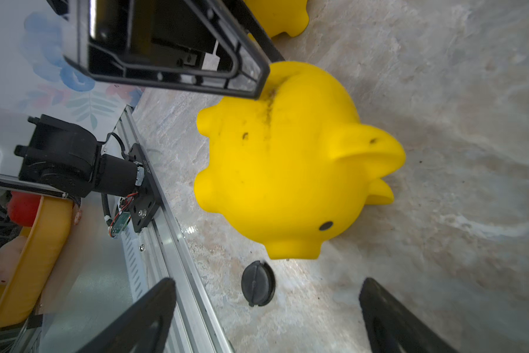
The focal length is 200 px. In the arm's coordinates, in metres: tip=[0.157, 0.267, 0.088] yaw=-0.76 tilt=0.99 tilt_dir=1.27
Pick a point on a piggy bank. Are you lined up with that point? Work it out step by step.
Piggy bank: pixel (291, 179)
Going straight down, the gripper lands at: (325, 279)
Offset right in the image ~ 0.020 m (measured parallel to the ground, though from here the point appears left of the landing spot)
Offset up in the image ~ 0.044 m
Image right, in the arm's axes = (cos(yaw), sin(yaw)) = (cos(-0.76), sin(-0.76)) = (0.725, -0.689)
Image up, in the arm's axes = (-sin(yaw), cos(yaw)) = (0.689, 0.725)
Move = offset right * image right + offset up * image up = 0.020 * (0.725, -0.689) + 0.044 * (0.689, 0.725) = (0.045, 0.018) m
Target = tip + move = (0.157, 0.267) + (0.045, 0.018) = (0.202, 0.285) m
Length of the move = sqrt(0.045**2 + 0.018**2) = 0.048 m
Lined up (within 0.02 m)? 0.048 >= 0.02, so no
